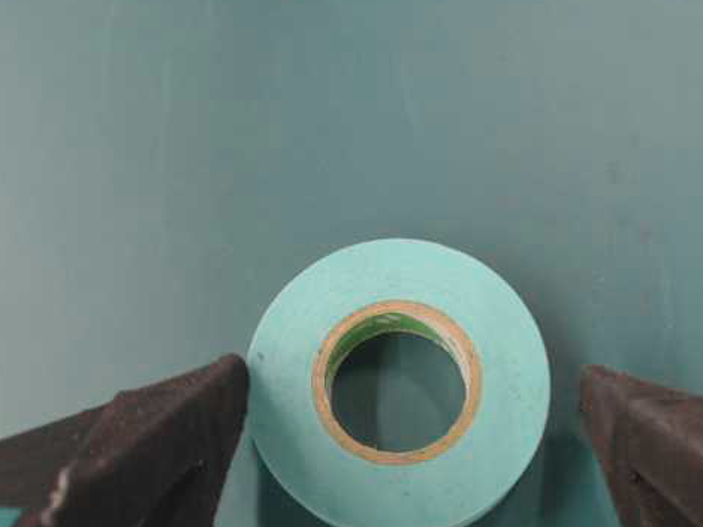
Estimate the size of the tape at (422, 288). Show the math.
Physical size ≈ 5.3 cm
Opposite edges: (291, 281), (503, 494)
Size in pixels = √((503 - 291)² + (494 - 281)²) = 301 px
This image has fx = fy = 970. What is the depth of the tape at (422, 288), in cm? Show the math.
Distance = focal length × physical size / size in pixels = 970 × 5.3 / 301 = 17.1 cm
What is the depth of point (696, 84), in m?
0.20
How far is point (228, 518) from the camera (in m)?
0.17
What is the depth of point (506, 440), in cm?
16.8
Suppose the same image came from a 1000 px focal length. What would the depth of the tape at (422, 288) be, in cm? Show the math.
Distance = focal length × physical size / size in pixels = 1000 × 5.3 / 301 = 17.6 cm
